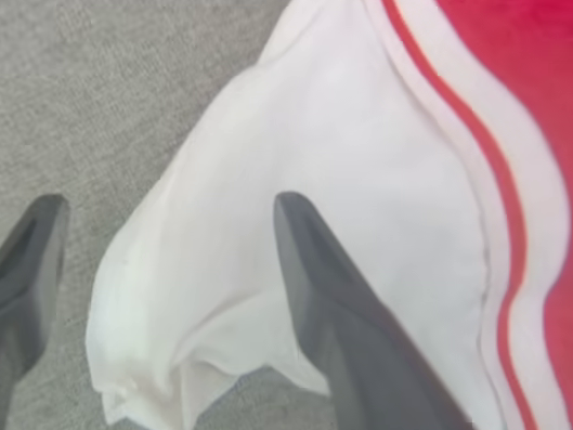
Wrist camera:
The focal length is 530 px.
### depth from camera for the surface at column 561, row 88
146 mm

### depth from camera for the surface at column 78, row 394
152 mm

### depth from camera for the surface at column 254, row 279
145 mm

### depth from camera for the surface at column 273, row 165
147 mm

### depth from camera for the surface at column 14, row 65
158 mm

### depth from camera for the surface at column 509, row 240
146 mm

